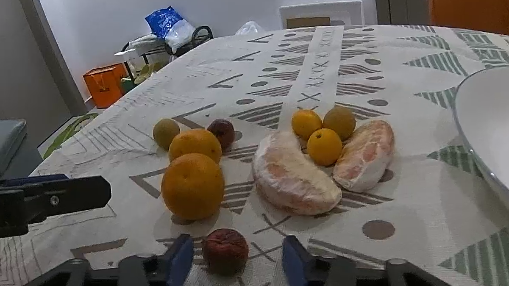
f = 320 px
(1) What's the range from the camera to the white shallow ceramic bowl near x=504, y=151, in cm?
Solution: 16.5cm
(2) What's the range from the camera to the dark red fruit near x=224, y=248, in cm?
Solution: 16.1cm
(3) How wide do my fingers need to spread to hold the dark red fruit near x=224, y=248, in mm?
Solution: 24mm
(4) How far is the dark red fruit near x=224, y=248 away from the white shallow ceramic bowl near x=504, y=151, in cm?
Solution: 20.4cm
